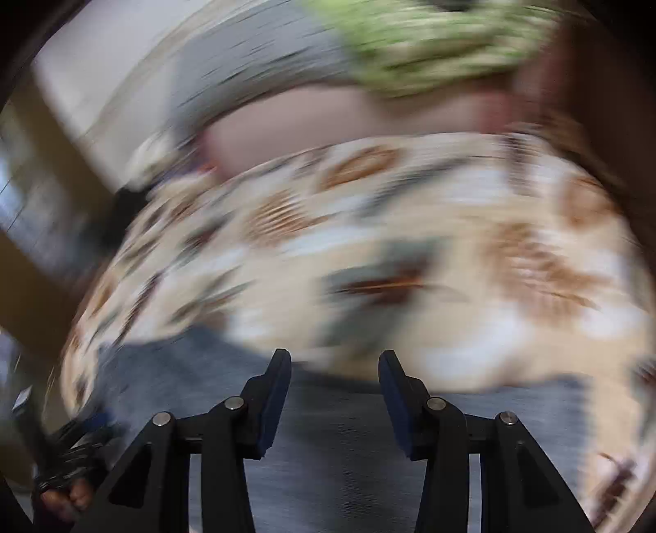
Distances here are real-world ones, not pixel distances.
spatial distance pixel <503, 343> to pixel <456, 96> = 47 cm
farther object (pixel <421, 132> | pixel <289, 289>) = Pixel <421, 132>
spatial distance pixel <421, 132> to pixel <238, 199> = 41 cm
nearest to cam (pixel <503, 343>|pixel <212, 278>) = Pixel <503, 343>
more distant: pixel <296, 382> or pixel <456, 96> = Pixel <456, 96>
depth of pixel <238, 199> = 50 cm
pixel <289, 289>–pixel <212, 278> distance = 16 cm
